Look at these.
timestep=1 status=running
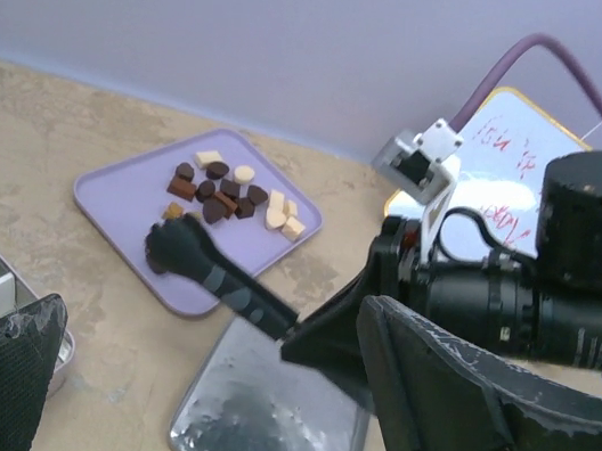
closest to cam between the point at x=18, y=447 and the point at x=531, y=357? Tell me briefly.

The point at x=18, y=447 is nearer the lens.

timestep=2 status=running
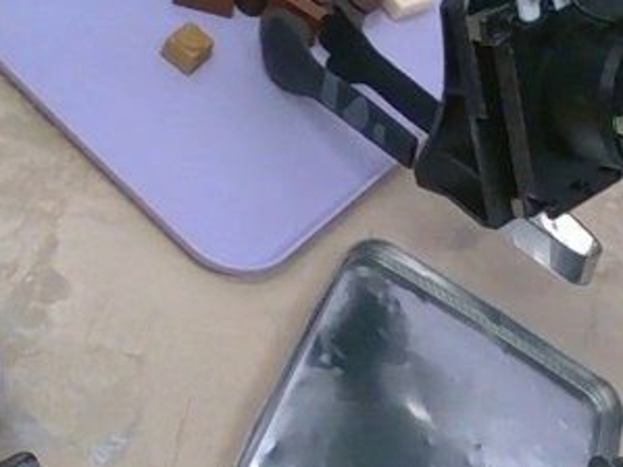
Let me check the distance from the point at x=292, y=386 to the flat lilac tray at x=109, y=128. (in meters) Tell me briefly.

Estimated: 0.167 m.

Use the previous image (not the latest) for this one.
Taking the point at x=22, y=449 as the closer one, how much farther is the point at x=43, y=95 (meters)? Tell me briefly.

About 0.507 m.

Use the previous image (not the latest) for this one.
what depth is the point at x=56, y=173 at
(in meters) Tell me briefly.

Roughly 0.549 m.

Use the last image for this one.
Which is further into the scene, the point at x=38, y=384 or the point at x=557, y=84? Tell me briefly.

The point at x=38, y=384 lies farther out.

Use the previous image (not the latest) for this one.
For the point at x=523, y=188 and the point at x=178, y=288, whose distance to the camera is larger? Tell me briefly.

The point at x=523, y=188 is deeper.

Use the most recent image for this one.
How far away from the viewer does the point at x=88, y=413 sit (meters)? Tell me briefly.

Its depth is about 0.403 m.

